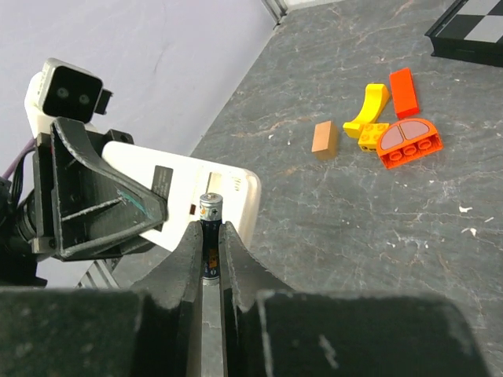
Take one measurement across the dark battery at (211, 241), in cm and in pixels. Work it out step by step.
Physical size ≈ 3.7 cm
Opposite edges: (211, 193), (211, 284)
Size in the image = 284 − 193 = 91 px
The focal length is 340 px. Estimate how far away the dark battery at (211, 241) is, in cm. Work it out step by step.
Depth = focal length × physical size / size in the image = 340 × 3.7 / 91 = 13.8 cm
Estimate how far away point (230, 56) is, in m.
0.81
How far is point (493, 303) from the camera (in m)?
0.29
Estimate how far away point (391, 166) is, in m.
0.41
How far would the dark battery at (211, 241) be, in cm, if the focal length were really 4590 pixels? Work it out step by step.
Depth = focal length × physical size / size in the image = 4590 × 3.7 / 91 = 186.6 cm
